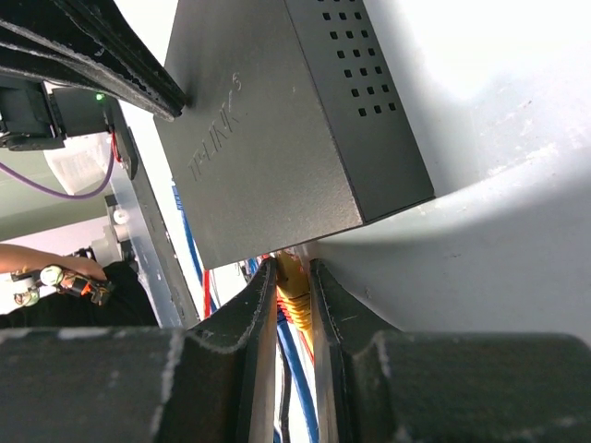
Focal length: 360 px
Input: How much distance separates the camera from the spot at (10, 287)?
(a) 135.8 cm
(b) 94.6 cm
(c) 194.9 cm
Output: b
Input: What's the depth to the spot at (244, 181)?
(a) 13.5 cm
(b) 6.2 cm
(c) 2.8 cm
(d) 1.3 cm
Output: a
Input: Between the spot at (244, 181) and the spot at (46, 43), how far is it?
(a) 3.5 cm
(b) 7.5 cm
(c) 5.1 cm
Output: b
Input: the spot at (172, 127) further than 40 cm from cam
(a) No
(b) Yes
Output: a
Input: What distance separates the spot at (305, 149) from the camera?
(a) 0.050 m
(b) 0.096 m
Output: b
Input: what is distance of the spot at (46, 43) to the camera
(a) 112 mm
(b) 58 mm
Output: a
